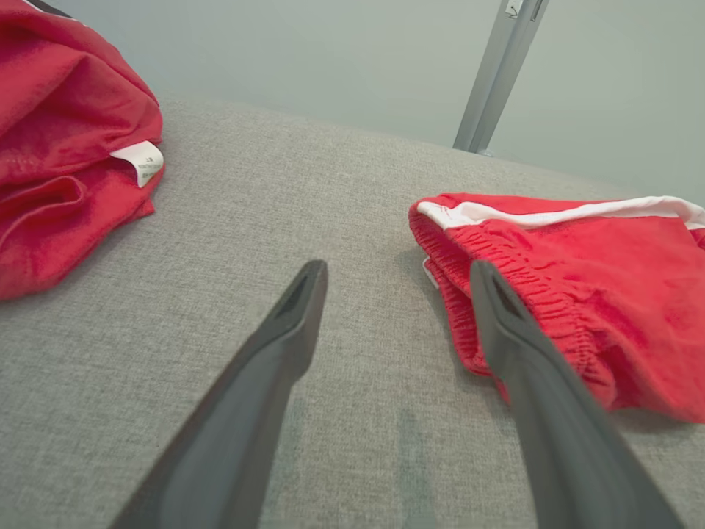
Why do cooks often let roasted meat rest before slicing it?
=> Resting helps the meat keep more of its juices when it is cut.
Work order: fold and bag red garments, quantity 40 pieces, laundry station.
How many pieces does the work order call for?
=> The work order calls for 40 pieces.
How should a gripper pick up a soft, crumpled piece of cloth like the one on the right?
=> Pinch a fold and lift gently
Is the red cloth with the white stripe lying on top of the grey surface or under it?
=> On
In this image, which is closer: the spot at (537, 20) or the spot at (68, 270)?
=> The spot at (68, 270), by the look of it.
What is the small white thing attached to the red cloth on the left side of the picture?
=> A fabric label
What's the distance from my viewpoint to the grey metal post at (498, 73) (metres)?
=> Depth: 0.573 m.
Say whether the spot at (603, 42) sits closer to the lens than the spot at (670, 155) does. Return a boolean.
=> true
